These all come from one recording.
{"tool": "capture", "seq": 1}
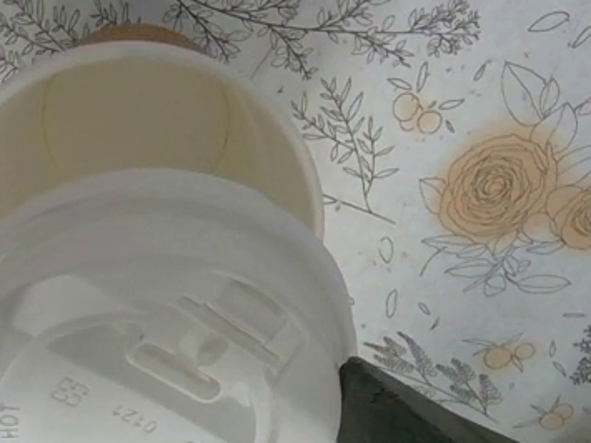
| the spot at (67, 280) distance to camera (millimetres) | 123 |
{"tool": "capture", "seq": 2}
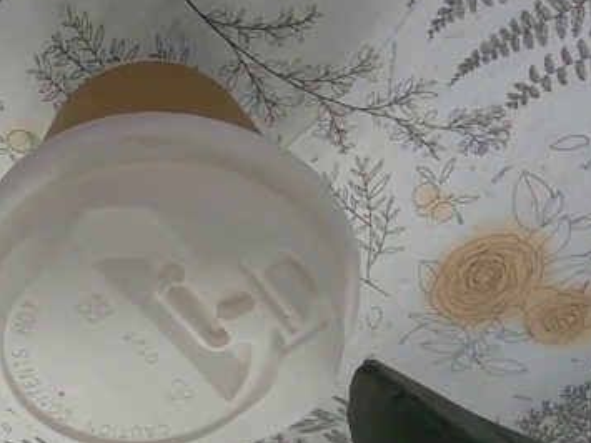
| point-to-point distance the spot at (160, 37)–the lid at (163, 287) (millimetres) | 104 |
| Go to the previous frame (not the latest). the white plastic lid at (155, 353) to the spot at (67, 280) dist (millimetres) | 22 |
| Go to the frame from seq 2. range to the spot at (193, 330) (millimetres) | 150 |
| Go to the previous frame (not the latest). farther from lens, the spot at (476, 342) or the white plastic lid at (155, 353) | spot at (476, 342) |
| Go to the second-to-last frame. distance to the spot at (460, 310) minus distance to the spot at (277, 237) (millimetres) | 164 |
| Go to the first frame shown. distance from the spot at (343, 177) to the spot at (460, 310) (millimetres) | 78 |
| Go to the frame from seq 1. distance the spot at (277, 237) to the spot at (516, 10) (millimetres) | 152 |
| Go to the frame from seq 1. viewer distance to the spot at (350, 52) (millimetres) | 247 |
